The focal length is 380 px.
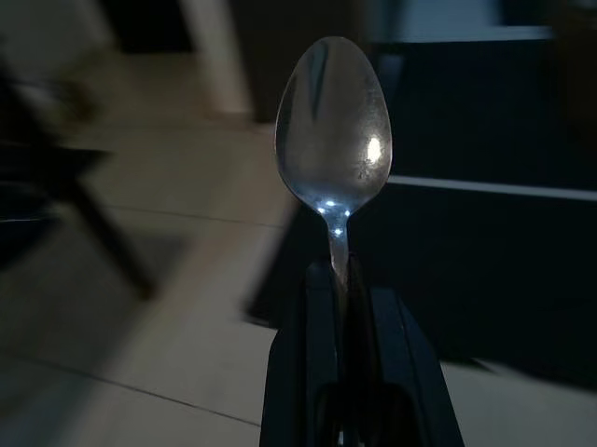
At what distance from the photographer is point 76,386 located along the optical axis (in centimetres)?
88.2

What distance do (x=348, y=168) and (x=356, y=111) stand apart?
0.02 metres

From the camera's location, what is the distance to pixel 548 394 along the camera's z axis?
79.4 centimetres

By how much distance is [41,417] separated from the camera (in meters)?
0.85

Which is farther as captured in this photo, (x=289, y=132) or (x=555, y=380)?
(x=555, y=380)

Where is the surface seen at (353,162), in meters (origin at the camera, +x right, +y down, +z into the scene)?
(0.017, -0.018, 0.123)

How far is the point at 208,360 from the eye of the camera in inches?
34.68

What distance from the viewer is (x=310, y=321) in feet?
0.26

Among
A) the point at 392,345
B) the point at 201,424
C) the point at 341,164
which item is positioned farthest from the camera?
the point at 201,424

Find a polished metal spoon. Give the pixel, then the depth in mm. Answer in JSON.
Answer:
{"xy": [333, 130], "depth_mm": 125}

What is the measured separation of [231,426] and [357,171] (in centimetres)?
81.4

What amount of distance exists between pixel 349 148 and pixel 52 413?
1.03 meters

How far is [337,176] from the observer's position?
0.405 feet

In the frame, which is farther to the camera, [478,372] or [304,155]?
[478,372]

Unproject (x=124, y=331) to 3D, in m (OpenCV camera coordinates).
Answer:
(-0.447, 0.285, 0.968)

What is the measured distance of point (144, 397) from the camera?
84.5cm

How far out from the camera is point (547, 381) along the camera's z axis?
2.644 ft

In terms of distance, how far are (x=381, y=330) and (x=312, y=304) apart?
1.6 centimetres
